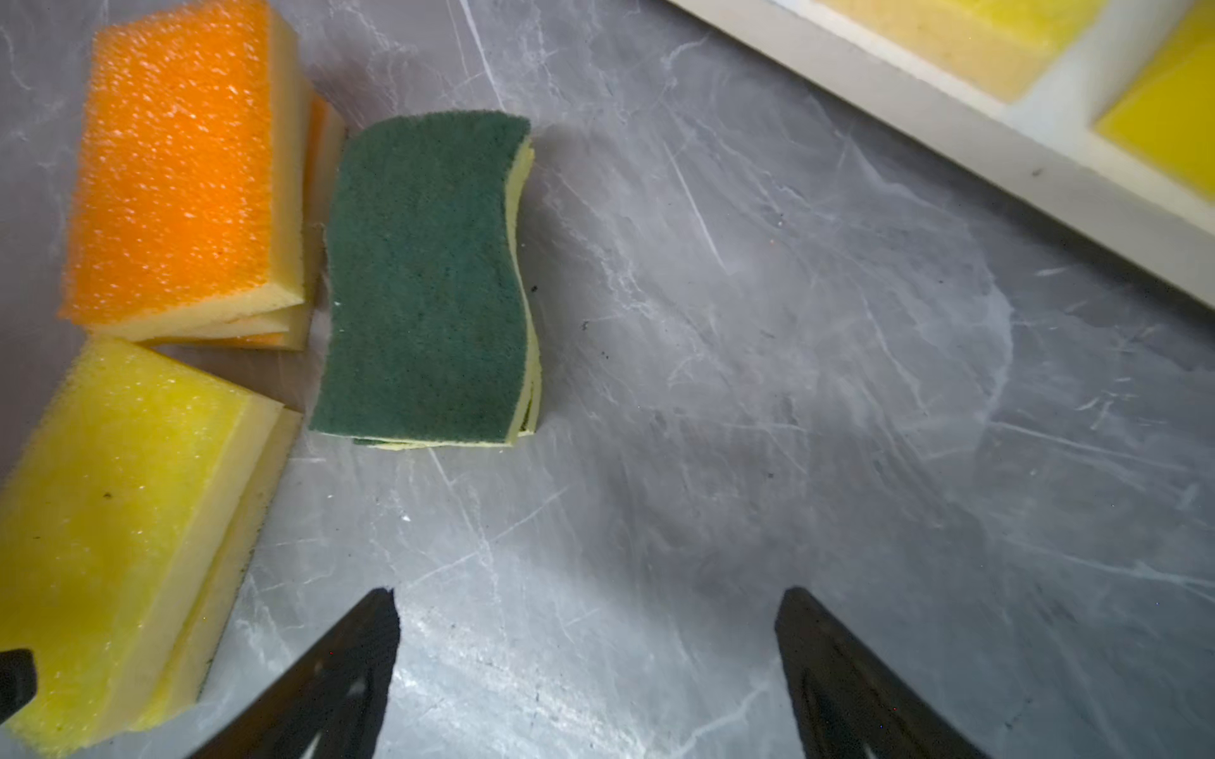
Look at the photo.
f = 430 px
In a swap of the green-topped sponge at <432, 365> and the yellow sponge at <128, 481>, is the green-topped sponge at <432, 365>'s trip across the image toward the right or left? left
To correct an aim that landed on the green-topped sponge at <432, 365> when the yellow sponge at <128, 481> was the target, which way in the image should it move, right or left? left
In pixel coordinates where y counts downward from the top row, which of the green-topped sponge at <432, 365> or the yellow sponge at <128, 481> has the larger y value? the yellow sponge
